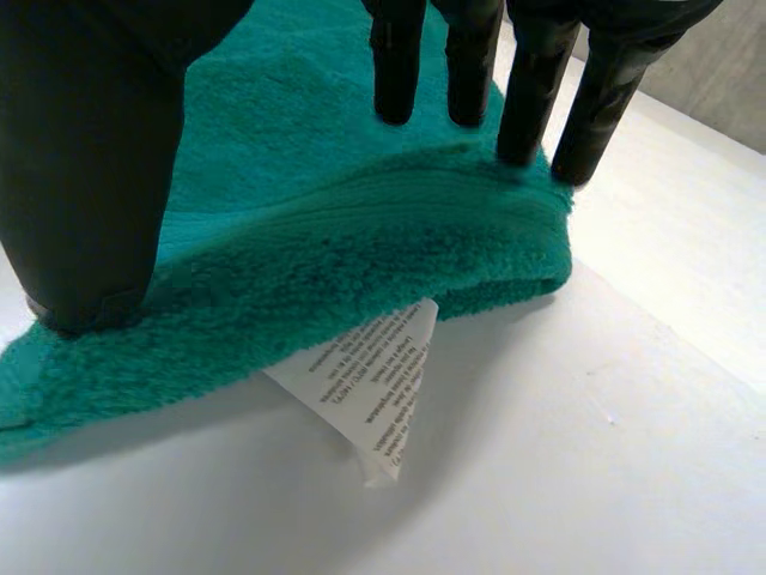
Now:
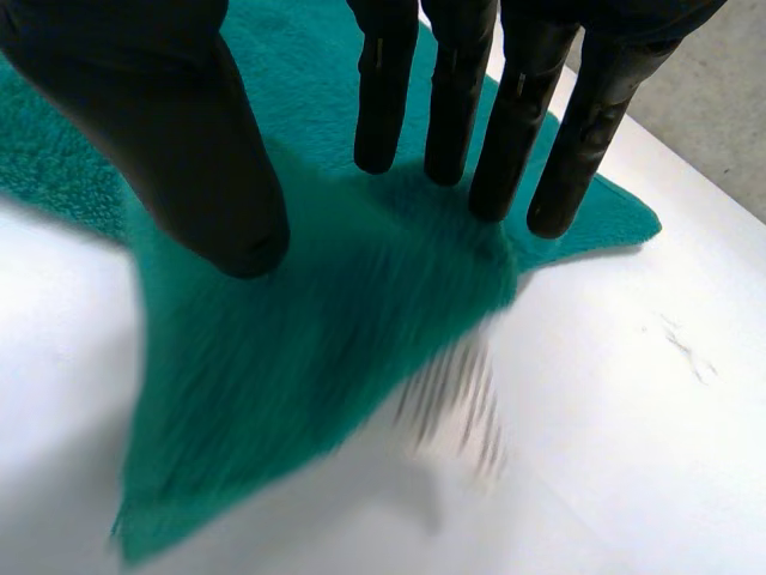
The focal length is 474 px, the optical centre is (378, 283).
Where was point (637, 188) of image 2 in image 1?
out of view
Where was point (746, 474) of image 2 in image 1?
out of view
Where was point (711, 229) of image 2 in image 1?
out of view
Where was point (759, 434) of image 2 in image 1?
out of view
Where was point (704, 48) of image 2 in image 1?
out of view
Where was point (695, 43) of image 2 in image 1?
out of view
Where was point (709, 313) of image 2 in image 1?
out of view
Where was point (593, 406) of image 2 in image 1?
out of view
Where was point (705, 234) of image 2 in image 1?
out of view
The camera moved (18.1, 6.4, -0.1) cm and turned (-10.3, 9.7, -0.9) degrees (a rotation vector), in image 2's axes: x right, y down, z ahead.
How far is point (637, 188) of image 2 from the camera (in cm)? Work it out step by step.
In image 1: out of view, so can't triangulate
Estimated depth ~ 41.8 cm
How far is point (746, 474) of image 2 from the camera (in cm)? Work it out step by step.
In image 1: out of view, so can't triangulate
Estimated depth ~ 23.2 cm
